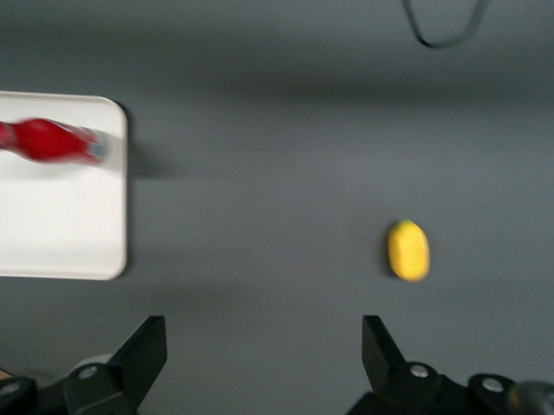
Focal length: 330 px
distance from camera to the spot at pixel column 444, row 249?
approx. 52.9 centimetres
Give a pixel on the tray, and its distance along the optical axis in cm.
column 60, row 225, 49.3 centimetres
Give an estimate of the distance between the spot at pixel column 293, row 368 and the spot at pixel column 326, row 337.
approx. 7.4 centimetres
